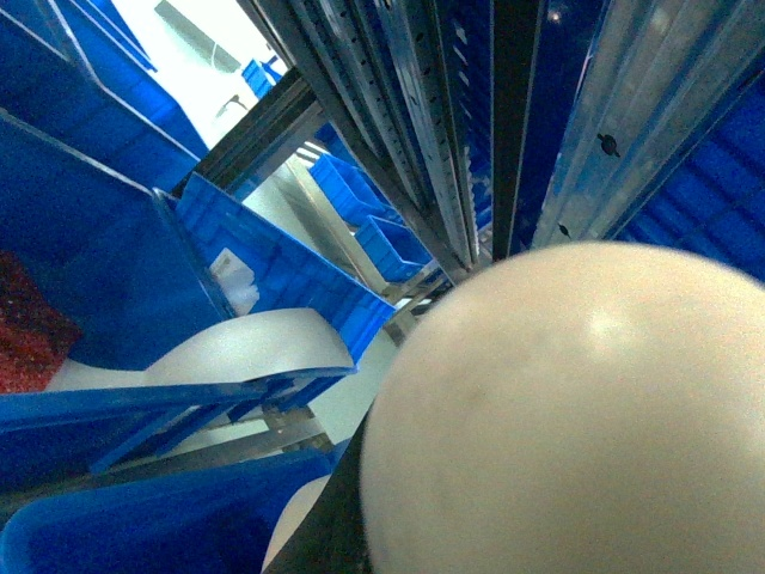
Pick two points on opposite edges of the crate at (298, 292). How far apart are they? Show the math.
True span ≈ 36.2 cm
Edges: (175, 210), (370, 340)
Apparent span = √((370 − 175)² + (340 − 210)²) = 234 px
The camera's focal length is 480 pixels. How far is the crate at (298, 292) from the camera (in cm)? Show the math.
Distance = focal length × true span / apparent span = 480 × 36.2 / 234 = 74.3 cm
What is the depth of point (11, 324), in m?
0.513
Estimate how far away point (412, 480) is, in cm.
6.3
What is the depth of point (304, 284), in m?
0.747
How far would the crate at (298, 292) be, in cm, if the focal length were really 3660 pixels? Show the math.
Distance = focal length × true span / apparent span = 3660 × 36.2 / 234 = 566.2 cm
